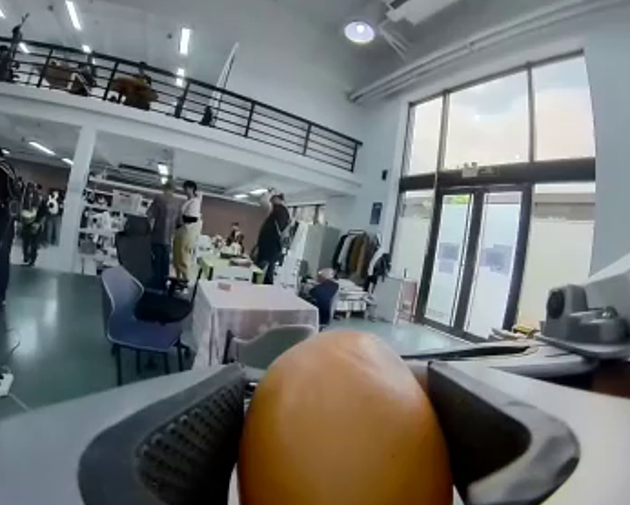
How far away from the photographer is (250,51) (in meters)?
4.68

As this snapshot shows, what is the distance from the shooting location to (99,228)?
3.99 meters

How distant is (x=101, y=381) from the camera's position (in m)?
1.58

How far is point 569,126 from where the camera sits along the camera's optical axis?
2623 millimetres

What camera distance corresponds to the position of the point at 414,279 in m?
4.77

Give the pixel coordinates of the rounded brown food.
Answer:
(346, 474)

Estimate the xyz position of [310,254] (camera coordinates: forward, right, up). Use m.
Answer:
(5.981, -0.100, -0.042)

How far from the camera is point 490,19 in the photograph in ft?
9.59

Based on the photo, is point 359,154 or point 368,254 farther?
point 359,154

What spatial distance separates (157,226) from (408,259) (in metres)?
4.13

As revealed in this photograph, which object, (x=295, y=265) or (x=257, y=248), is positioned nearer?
(x=257, y=248)

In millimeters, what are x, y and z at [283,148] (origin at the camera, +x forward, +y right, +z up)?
(4912, -608, 1935)

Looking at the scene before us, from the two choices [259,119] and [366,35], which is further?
[259,119]

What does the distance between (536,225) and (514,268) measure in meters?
0.68

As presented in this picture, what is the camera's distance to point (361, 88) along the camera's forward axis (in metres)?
5.55

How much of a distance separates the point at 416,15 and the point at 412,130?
2184mm

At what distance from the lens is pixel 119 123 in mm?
3578

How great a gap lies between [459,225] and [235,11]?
19.037ft
